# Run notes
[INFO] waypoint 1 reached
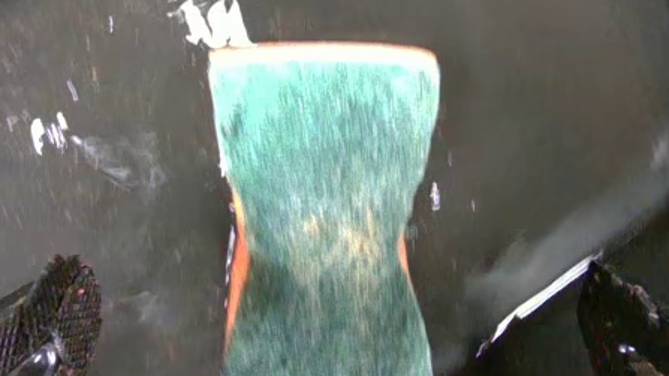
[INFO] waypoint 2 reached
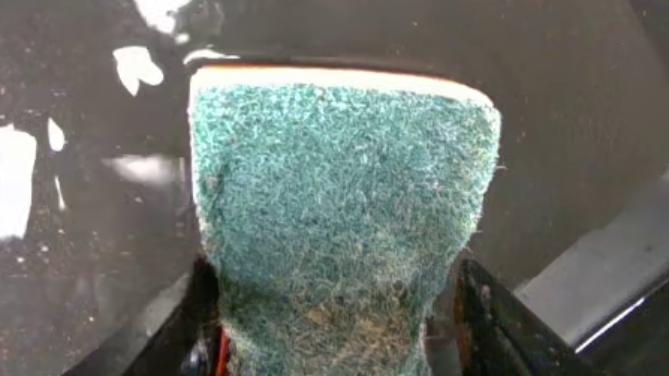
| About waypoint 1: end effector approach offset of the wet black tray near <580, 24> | 3 in |
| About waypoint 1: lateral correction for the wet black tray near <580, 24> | Right 3 in |
